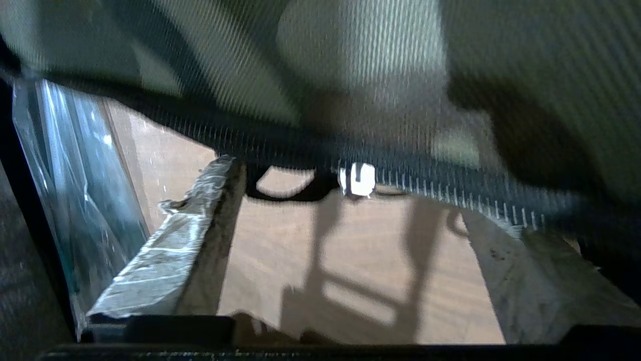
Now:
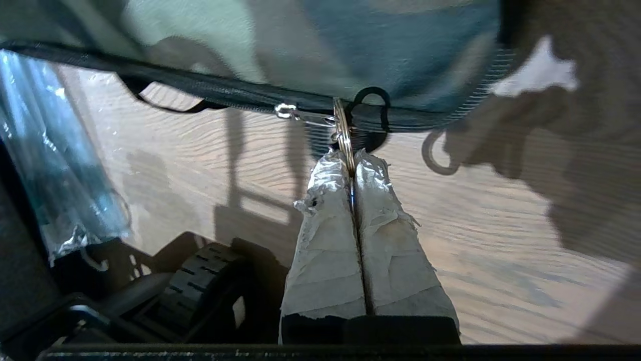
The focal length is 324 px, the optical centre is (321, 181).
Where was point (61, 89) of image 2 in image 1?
[108, 136]
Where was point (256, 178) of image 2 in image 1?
[353, 262]
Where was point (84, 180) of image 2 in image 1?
[124, 241]
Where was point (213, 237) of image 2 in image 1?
[277, 324]
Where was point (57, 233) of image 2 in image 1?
[88, 302]
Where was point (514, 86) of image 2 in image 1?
out of view
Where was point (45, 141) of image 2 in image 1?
[85, 196]
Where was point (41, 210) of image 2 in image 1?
[73, 276]
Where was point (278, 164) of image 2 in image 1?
[391, 248]
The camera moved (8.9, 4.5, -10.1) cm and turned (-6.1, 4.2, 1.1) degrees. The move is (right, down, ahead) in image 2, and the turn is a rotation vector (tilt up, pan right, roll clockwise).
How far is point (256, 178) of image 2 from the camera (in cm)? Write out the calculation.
In image 1: (353, 262)
Lens distortion: small
Corrected for the turn = (353, 262) rotated by (6.1, -4.2, -1.1) degrees = (330, 225)
Shift in x = 330 − 256 = 74 px
Pixels from centre = 330 − 321 = 9 px
Depth = (focal length × move right − pixels from centre × move ahead) ÷ shift = (324 × 8.9 − 9 × (-10.1)) ÷ 74 = (2883.6 − (-90.9)) ÷ 74 = 2974.5 ÷ 74 = 40.2 cm
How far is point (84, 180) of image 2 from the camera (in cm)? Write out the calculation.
In image 1: (124, 241)
Lens distortion: small
Corrected for the turn = (124, 241) rotated by (6.1, -4.2, -1.1) degrees = (94, 212)
Shift in y = 212 − 180 = 32 px
Pixels from centre = 212 − 181 = 31 px
Depth = (focal length × move down − pixels from centre × move ahead) ÷ shift = (324 × 4.5 − 31 × (-10.1)) ÷ 32 = (1458 − (-313.1)) ÷ 32 = 1771.1 ÷ 32 = 55.3 cm
